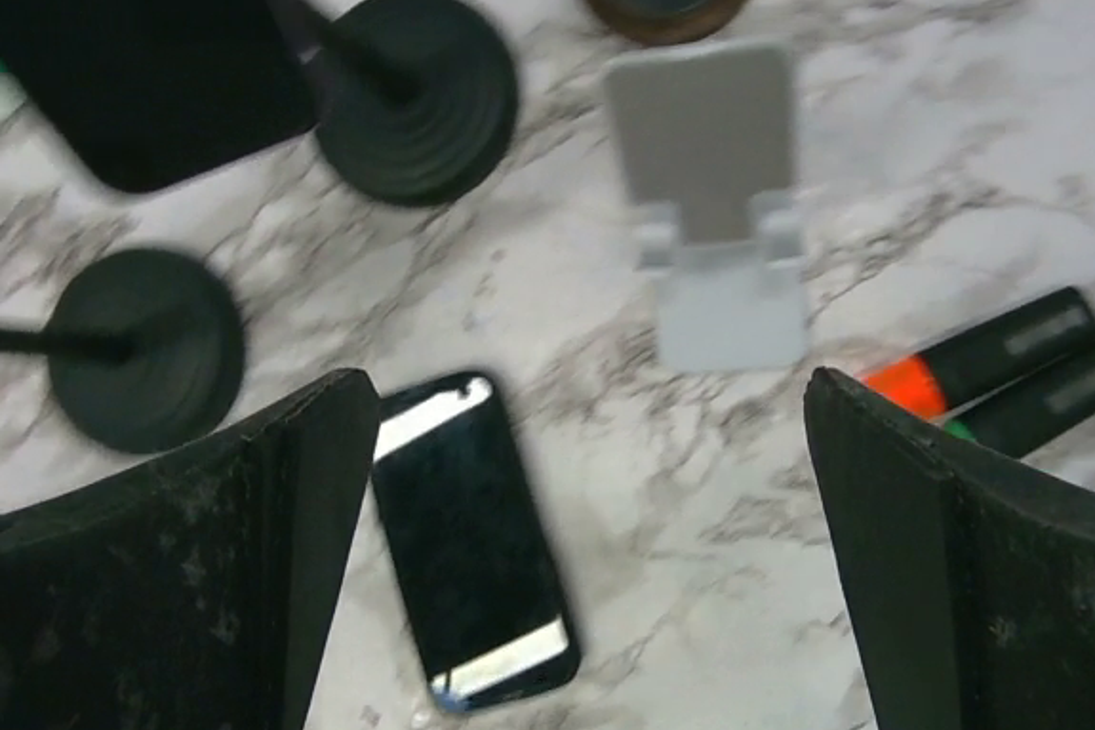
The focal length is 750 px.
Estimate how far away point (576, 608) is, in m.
0.343
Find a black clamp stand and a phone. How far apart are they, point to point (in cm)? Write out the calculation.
Black clamp stand: pixel (141, 342), depth ≈ 37.3 cm
Phone: pixel (488, 614), depth ≈ 33.9 cm
Offset across the image ≈ 21.8 cm
Depth offset = 37.3 − 33.9 = 3.4 cm
Total distance = √(offset across the image² + depth offset²) = √(21.8² + 3.4²) = 22.1 cm
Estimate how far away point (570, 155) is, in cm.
36.2
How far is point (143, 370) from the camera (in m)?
0.373
